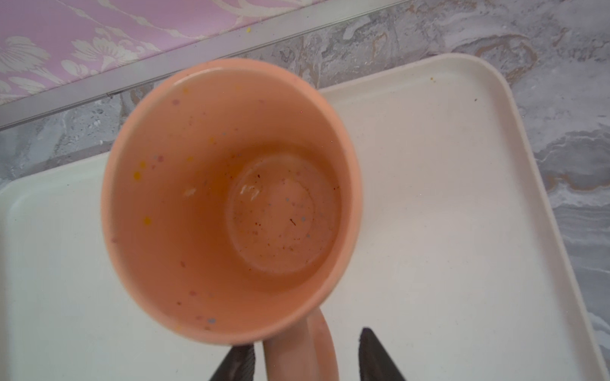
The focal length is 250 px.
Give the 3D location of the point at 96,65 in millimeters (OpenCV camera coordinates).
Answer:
(-183, -102, 226)

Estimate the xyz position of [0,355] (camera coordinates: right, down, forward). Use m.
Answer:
(-0.221, 0.112, 0.182)

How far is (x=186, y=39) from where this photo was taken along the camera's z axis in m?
0.217

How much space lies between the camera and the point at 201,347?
0.556 ft

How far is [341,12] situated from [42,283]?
299mm

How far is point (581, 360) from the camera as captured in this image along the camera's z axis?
140mm

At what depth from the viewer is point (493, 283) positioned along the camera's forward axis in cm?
15.3

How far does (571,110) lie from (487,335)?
0.473 feet

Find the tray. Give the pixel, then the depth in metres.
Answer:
[450,212], 0.162 metres

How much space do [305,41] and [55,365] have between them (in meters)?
0.288

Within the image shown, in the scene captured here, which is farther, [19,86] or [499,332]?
[19,86]

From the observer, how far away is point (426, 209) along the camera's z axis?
0.538ft

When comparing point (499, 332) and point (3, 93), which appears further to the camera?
point (3, 93)

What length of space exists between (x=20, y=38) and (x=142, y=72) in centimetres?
7.9

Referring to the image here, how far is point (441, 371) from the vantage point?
15.0 cm

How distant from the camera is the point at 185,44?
0.218 meters

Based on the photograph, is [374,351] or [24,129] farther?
[24,129]

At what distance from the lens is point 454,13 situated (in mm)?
185

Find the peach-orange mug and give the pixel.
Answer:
[230,197]
